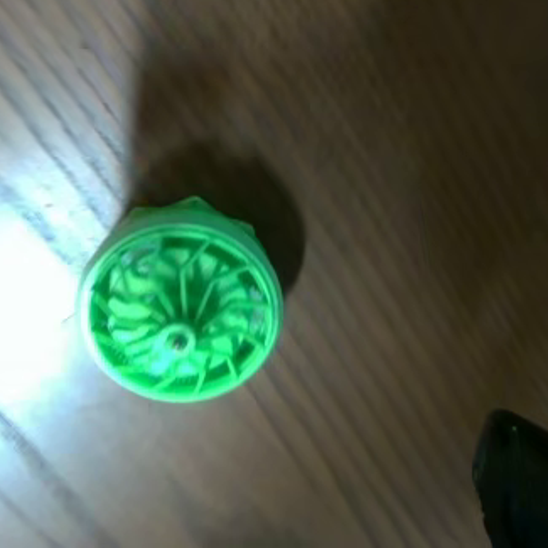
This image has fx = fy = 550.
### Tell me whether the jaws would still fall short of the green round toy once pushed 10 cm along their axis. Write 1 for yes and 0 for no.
0

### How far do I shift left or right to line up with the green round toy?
left by 0.5 cm

